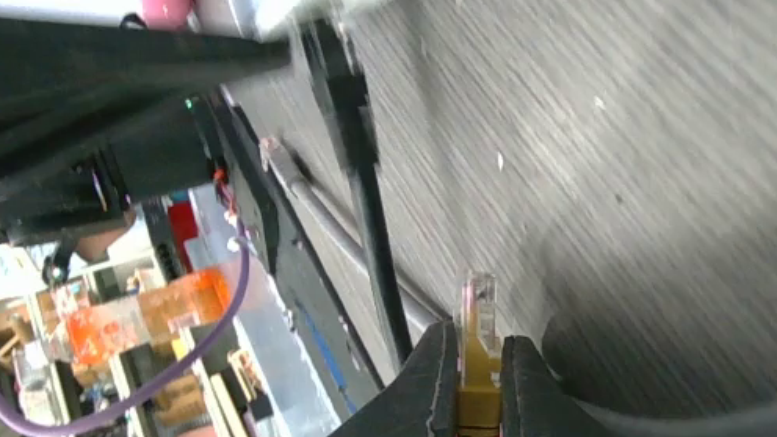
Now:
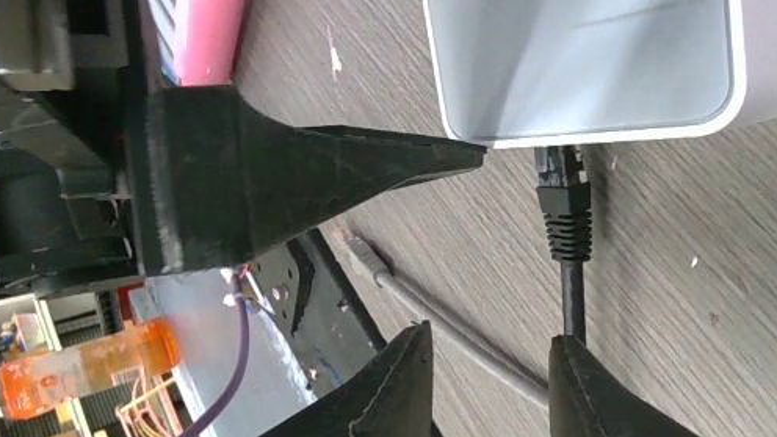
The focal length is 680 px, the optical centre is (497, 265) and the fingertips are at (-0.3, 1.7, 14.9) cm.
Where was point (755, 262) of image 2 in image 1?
[545, 153]
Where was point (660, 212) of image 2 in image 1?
[464, 101]
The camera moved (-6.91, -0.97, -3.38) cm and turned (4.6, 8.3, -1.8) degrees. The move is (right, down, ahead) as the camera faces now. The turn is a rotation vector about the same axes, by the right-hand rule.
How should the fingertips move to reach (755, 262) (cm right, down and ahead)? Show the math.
Same point in image 1: (545, 153)
Lens distortion: small
With the camera's turn undone = (545, 153) rotated by (-4.6, -8.3, 1.8) degrees = (449, 209)
Disparity in x = 449 - 755 = -306 px
Pixels from centre = 449 - 497 = -48 px
Depth = (focal length · move right - pixels from centre · move ahead) / disparity = (680 · (-6.91) - (-48) · (-3.38)) / (-306) = (-4698.8 - 162.24) / (-306) = -4861.04 / (-306) = 15.9 cm
Right of the camera = (x - centre x) · depth / focal length = (755 - 497) · 15.9 / 680 = 6.0 cm
Down from the camera = (y - centre y) · depth / focal length = (262 - 265) · 15.9 / 680 = -0.1 cm
From the fingertips = (right, down, depth) - fingertips = (6.0, -0.1, 15.9) - (-0.3, 1.7, 14.9) = (6.3, -1.8, 1.0) cm
Is that point where the fingertips would close? no
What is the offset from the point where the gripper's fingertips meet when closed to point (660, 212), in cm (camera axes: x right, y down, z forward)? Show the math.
Same point in image 1: (464, 101)
Lens distortion: small
With the camera's turn undone = (464, 101) rotated by (-4.6, -8.3, 1.8) degrees = (370, 153)
Disparity in x = 370 - 660 = -290 px
Pixels from centre = 370 - 497 = -127 px
Depth = (focal length · move right - pixels from centre · move ahead) / disparity = (680 · (-6.91) - (-127) · (-3.38)) / (-290) = (-4698.8 - 429.26) / (-290) = -5128.06 / (-290) = 17.7 cm
Right of the camera = (x - centre x) · depth / focal length = (660 - 497) · 17.7 / 680 = 4.2 cm
Down from the camera = (y - centre y) · depth / focal length = (212 - 265) · 17.7 / 680 = -1.4 cm
From the fingertips = (right, down, depth) - fingertips = (4.2, -1.4, 17.7) - (-0.3, 1.7, 14.9) = (4.5, -3.1, 2.8) cm
Is that point where the fingertips would close? no
